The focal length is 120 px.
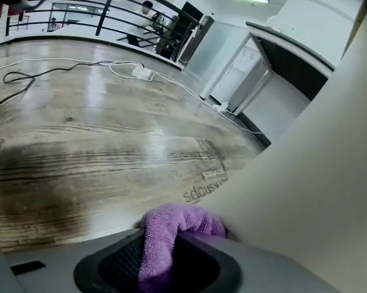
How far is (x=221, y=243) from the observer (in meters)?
0.064

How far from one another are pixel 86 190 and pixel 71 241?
7.1cm

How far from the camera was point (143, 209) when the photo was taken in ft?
0.504

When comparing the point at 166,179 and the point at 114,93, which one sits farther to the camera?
the point at 114,93

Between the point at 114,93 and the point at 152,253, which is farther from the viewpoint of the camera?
the point at 114,93

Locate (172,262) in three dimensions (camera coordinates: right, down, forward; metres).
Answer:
(-0.004, 0.083, 0.064)

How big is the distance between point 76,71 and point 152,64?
1.120 meters

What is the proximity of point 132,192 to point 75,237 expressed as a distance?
102 millimetres

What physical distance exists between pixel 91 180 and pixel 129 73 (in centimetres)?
67.3

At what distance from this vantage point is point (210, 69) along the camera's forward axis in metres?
2.435

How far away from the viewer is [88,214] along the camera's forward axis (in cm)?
10.6

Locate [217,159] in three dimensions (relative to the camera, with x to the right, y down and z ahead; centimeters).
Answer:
(11.3, 4.1, 39.6)

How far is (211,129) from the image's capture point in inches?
22.36

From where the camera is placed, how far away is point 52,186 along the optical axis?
97mm

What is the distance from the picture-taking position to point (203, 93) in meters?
1.060

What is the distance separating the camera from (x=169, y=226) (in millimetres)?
82

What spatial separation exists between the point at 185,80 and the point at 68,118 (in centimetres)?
149.7

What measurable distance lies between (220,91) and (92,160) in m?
1.526

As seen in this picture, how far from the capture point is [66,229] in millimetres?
78

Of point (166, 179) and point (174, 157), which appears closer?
point (166, 179)

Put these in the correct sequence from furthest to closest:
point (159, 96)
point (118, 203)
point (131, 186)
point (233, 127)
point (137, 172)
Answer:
point (233, 127) > point (159, 96) > point (137, 172) > point (131, 186) > point (118, 203)

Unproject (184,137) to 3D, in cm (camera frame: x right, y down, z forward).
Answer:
(0.3, -2.8, 37.3)

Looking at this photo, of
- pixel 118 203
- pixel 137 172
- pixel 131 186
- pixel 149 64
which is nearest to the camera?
pixel 118 203
